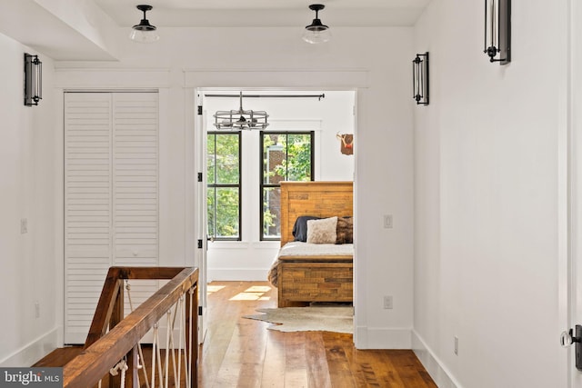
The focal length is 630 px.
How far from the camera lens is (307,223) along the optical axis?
8.45m

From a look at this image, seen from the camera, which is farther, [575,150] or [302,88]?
[302,88]

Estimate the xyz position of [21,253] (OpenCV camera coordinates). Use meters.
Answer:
(-1.98, 0.43, 4.63)

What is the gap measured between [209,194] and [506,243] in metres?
6.64

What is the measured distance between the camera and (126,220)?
5.26 metres

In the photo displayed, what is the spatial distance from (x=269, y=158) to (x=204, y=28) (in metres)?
4.09

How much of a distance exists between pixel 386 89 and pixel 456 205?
67.2 inches

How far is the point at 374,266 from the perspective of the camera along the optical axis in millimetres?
5227

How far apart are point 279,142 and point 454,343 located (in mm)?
5681

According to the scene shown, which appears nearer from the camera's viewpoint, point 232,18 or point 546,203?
point 546,203

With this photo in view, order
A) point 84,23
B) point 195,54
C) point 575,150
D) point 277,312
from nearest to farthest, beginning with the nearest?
point 575,150
point 84,23
point 195,54
point 277,312

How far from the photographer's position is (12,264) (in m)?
4.47

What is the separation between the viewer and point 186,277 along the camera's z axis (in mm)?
3330

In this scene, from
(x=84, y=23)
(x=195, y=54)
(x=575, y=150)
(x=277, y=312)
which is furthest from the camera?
(x=277, y=312)

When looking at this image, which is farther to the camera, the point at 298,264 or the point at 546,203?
the point at 298,264

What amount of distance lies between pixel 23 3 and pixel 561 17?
2751 mm

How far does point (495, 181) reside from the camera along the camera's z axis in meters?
3.03

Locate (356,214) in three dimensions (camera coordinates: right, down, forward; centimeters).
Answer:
(54, 17, 528)

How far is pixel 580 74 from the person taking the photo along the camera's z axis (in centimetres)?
210

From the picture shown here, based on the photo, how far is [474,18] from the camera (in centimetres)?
343

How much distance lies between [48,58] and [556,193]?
13.6 ft

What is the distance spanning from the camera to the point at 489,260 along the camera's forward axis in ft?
10.3

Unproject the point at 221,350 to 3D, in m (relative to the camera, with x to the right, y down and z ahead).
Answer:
(-0.57, 1.28, 5.16)
